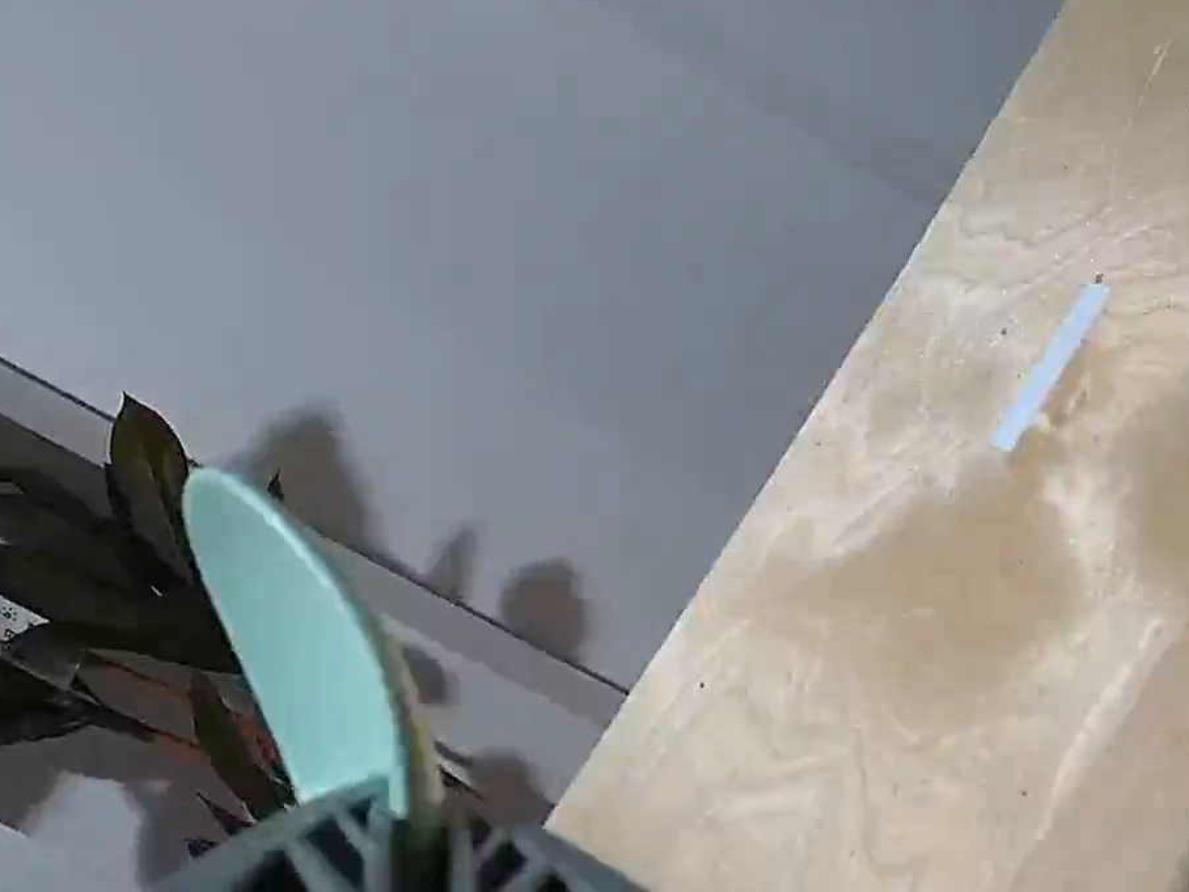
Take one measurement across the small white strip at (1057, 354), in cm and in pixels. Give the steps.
Physical size ≈ 4.6 cm
Opposite edges: (999, 450), (1102, 282)
Apparent size = sqrt((1102 - 999)^2 + (450 - 282)^2) = 197 px
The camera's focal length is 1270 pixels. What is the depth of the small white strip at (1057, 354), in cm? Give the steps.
Distance = focal length * physical size / apparent size = 1270 * 4.6 / 197 = 29.7 cm
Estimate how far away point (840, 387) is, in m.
0.380
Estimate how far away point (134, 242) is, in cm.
165.0
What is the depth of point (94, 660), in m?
1.433
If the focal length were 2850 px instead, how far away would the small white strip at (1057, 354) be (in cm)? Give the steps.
Distance = focal length * physical size / apparent size = 2850 * 4.6 / 197 = 66.5 cm
